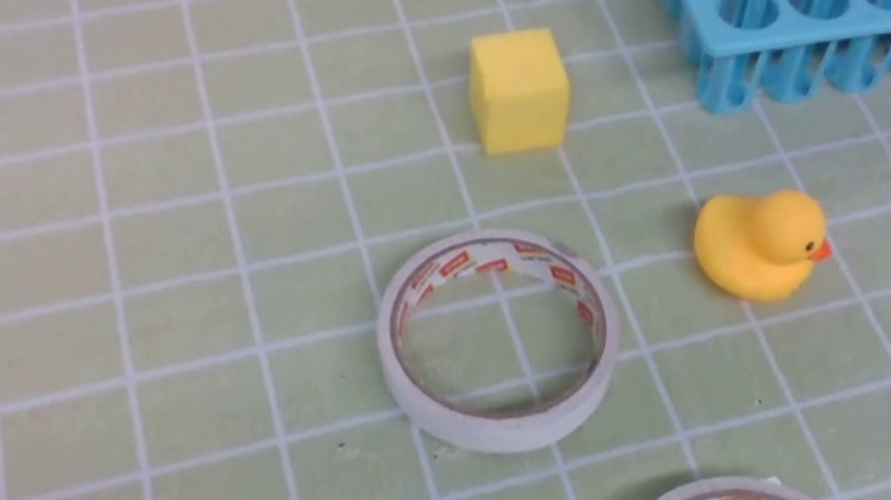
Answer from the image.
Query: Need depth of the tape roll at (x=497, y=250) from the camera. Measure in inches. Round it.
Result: The depth is 19 in.
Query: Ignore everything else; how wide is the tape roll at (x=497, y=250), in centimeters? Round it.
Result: Just about 10 cm.
